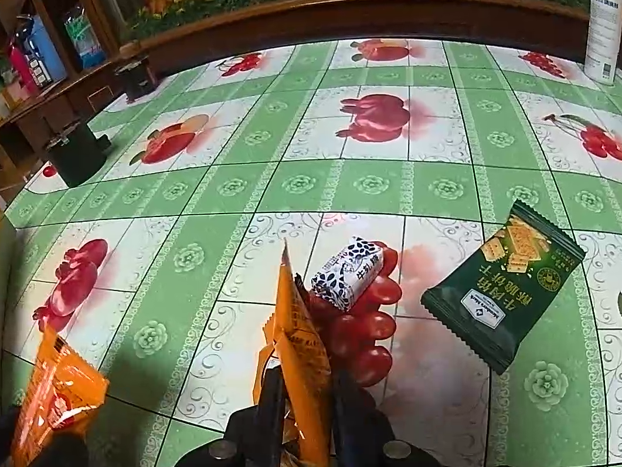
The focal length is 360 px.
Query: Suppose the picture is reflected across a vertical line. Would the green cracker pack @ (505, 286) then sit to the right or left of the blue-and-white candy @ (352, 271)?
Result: left
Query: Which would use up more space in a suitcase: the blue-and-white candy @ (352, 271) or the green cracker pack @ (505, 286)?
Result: the green cracker pack
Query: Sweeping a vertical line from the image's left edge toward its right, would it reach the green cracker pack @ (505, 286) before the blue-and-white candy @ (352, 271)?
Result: no
